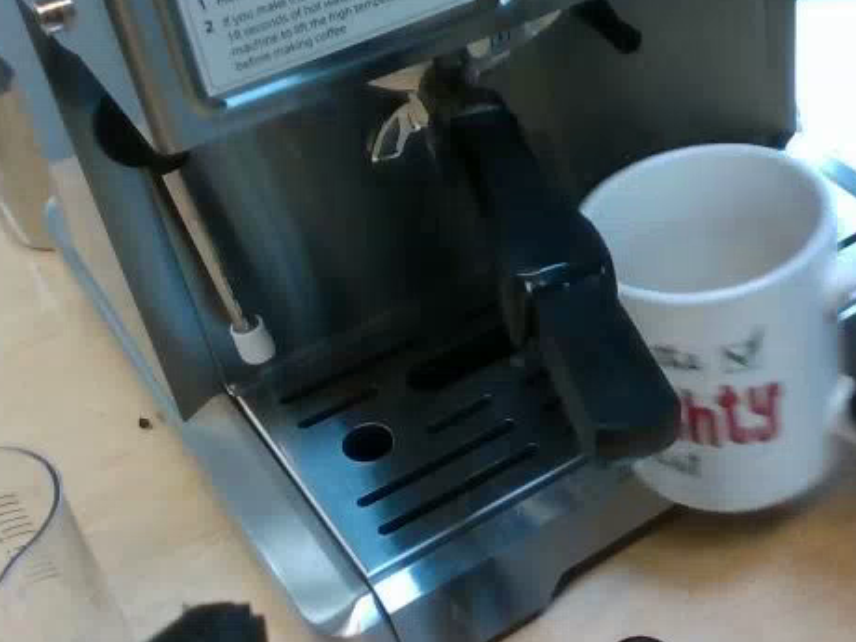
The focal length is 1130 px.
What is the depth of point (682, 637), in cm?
42.1
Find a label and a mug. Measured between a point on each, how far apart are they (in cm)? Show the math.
Label: pixel (328, 6), depth ~ 24.9 cm
Mug: pixel (728, 324), depth ~ 32.3 cm
Difference across the image ~ 11.6 cm
Depth difference = 32.3 - 24.9 = 7.4 cm
Distance = sqrt(difference across the image**2 + depth difference**2) = sqrt(11.6**2 + 7.4**2) = 13.8 cm
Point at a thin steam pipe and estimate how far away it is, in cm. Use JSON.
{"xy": [214, 268], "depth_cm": 38.1}
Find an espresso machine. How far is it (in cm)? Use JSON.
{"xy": [309, 192], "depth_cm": 39.5}
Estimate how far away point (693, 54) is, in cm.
47.4
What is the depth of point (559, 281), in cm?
25.8
